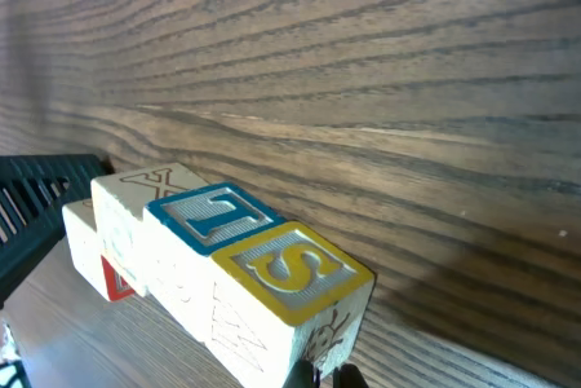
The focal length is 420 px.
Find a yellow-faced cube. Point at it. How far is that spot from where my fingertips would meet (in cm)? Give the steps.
Where the fingertips would meet: pixel (336, 385), depth ≈ 9.5 cm
Yellow-faced cube: pixel (293, 286), depth ≈ 9.7 cm
Ahead = object depth − fingertip depth = 9.7 − 9.5 = 0.2 cm
Right of the fingertips ≈ -1.0 cm
Down from the fingertips ≈ -2.2 cm
Total distance = √(ahead² + right² + down²) = √(0.2² + (-1.0)² + (-2.2)²) = 2.4 cm
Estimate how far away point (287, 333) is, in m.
0.087
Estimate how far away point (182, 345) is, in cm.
20.0
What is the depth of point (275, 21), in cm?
10.3
